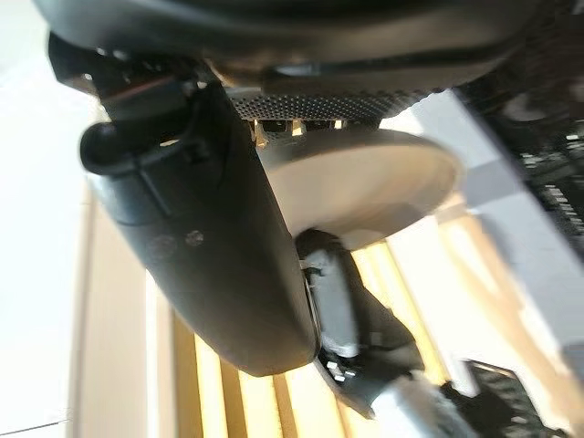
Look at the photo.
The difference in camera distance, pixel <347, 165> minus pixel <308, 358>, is 7.6 centimetres.
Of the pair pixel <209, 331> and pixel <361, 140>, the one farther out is pixel <361, 140>.
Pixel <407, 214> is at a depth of 27.0 centimetres.
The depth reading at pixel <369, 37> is 4.6 centimetres.
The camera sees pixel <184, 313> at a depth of 7.3 centimetres.
